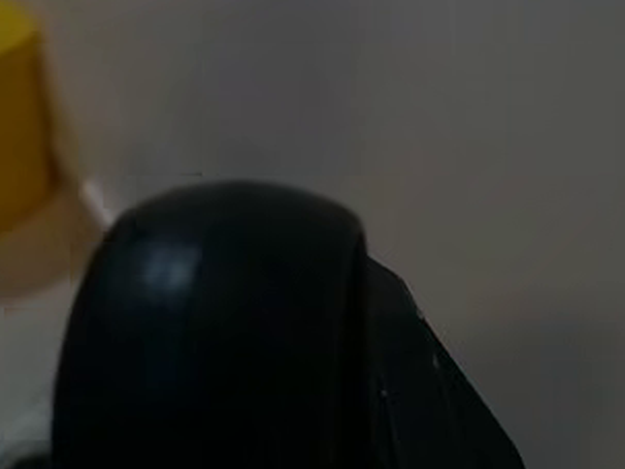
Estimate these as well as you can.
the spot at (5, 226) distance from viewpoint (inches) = 39
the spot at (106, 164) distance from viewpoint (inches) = 32
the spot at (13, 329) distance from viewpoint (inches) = 36
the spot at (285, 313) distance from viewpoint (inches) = 3
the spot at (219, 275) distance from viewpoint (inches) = 3
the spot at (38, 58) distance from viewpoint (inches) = 35
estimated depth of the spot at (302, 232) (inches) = 3
